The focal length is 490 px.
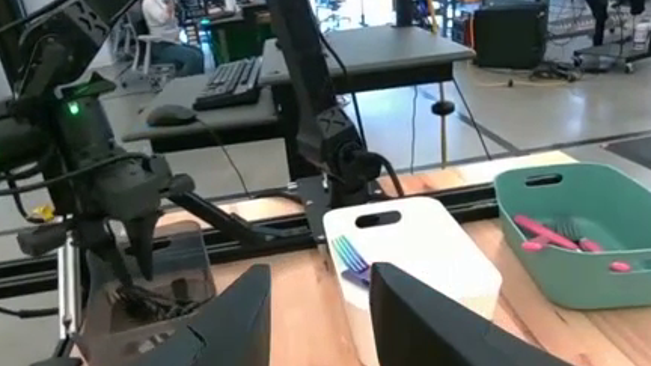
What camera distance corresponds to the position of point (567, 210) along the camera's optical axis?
66.2 centimetres

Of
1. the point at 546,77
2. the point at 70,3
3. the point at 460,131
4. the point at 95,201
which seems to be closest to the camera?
the point at 70,3

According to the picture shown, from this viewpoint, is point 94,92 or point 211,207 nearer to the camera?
point 94,92

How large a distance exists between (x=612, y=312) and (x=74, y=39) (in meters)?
0.58

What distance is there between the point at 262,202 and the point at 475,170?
365 millimetres

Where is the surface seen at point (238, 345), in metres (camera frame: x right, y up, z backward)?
(-0.012, -0.022, -0.066)

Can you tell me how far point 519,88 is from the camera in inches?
164.42

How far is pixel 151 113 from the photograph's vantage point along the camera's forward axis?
1.08 meters

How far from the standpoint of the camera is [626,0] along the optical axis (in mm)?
4280

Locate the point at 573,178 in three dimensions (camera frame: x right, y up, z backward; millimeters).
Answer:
(315, 5, -655)

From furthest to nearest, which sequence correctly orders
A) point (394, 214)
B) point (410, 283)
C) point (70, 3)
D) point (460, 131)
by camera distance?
1. point (460, 131)
2. point (394, 214)
3. point (70, 3)
4. point (410, 283)

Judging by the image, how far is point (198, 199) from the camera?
0.62 metres

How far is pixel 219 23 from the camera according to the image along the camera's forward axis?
375.7 cm

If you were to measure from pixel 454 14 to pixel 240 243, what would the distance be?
16.667 feet

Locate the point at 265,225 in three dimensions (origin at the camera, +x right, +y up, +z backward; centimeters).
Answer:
(-8.8, -6.2, -70.4)

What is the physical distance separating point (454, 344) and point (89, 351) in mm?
439

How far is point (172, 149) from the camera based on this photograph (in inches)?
42.46

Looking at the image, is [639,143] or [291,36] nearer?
[291,36]

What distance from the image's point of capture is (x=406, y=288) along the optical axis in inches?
3.57

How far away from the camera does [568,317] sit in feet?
1.67

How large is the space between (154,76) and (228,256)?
12.878ft

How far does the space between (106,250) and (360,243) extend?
0.937 feet

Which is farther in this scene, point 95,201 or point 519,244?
point 519,244
